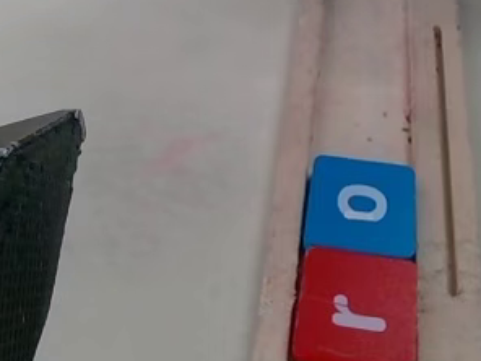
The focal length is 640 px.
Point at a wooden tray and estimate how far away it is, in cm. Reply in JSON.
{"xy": [376, 83], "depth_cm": 22.7}
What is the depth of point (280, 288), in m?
0.177
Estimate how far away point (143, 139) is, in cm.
21.1
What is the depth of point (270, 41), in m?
0.240
